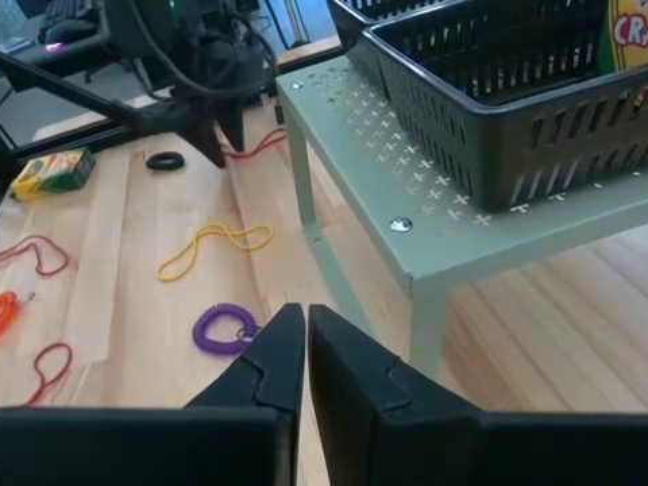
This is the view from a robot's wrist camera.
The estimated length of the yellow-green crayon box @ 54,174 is 11 centimetres.
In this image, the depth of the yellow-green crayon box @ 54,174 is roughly 60 centimetres.
